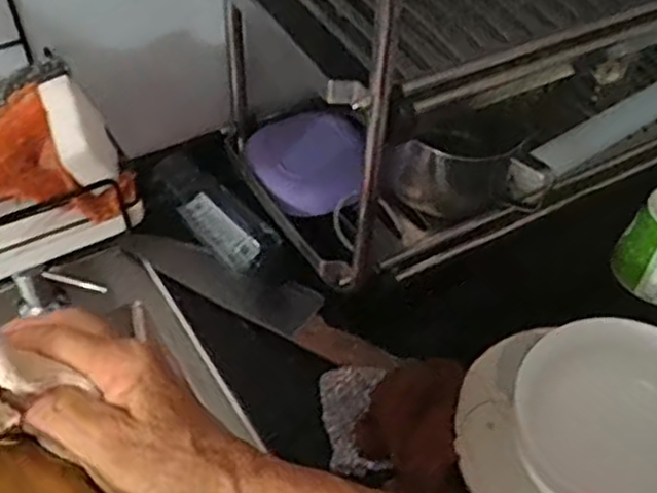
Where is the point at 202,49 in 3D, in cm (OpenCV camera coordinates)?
(-11.2, -17.4, 68.8)

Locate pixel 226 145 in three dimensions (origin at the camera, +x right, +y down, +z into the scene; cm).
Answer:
(-9.6, -9.5, 73.1)

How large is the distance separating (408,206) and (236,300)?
0.591 feet

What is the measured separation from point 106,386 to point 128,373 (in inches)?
0.42

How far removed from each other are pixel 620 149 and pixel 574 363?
29.7 cm

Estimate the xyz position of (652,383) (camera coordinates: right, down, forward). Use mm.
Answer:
(254, 107, 580)

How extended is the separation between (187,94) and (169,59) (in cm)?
3.6

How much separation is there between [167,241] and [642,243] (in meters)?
0.438

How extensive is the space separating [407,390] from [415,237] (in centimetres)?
18.4

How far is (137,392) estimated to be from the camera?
33.6 cm

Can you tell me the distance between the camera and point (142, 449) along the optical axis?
1.070 ft

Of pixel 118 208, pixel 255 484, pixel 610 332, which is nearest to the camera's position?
pixel 255 484

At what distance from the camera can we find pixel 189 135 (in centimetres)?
73.8

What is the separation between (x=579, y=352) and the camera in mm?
596

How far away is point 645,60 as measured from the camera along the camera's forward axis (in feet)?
2.768

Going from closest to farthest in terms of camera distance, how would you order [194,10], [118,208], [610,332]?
[118,208], [610,332], [194,10]

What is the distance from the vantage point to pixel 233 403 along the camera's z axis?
62.3cm

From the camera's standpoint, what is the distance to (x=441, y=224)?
0.703 m

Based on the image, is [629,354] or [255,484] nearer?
[255,484]

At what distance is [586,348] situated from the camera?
23.27 inches

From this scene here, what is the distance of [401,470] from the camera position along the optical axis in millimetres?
545

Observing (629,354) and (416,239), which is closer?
(629,354)

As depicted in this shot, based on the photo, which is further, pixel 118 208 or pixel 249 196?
pixel 249 196
